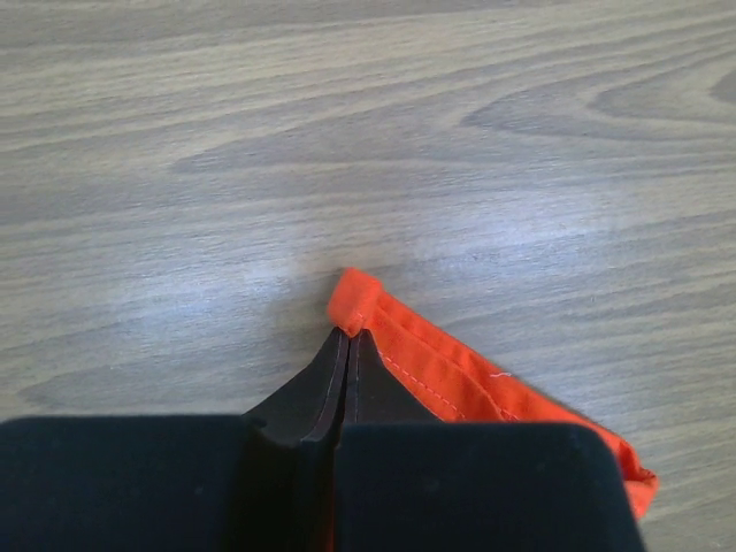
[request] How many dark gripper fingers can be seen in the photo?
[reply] Two gripper fingers.
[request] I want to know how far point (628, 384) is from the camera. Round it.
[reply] 17 centimetres
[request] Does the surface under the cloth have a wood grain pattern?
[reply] Yes, the surface has a wood grain pattern.
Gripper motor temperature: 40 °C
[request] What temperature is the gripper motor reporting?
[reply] The gripper motor is reporting 40 °C.
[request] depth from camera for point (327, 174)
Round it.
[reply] 15 centimetres
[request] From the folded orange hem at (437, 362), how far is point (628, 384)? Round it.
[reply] 7 centimetres
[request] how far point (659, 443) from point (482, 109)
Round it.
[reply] 14 centimetres
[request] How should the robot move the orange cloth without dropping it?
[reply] Keep a firm pinch on the fabric and lift it slowly so it doesn't slip out.
